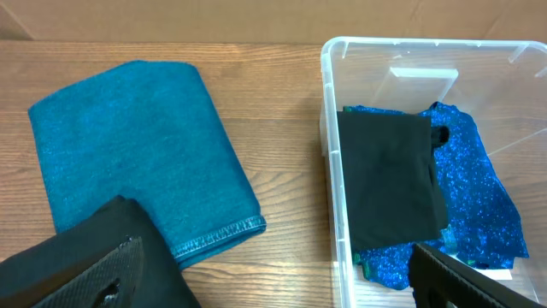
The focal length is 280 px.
[request] How far does the arm still need to advance before the fingertips are even with the container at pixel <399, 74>, in centimeters? Return JSON.
[reply] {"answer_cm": 29.2}
[request] Need to align with the container: what's my horizontal and vertical correction, in centimeters? Return JSON. Count right and up as positive.
[reply] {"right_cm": 16.0, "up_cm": 0.9}
[request] How far must you still advance to be level with the sparkly blue cloth at pixel <483, 238>, in centimeters? Return JSON.
[reply] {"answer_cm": 17.7}
[request] Say the depth of the blue denim cloth at pixel <132, 138>. Answer in centimeters. Return JSON.
[reply] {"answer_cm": 35.5}
[request] If you want to line up with the blue denim cloth at pixel <132, 138>, is it a left or a right move? Return JSON.
[reply] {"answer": "left"}
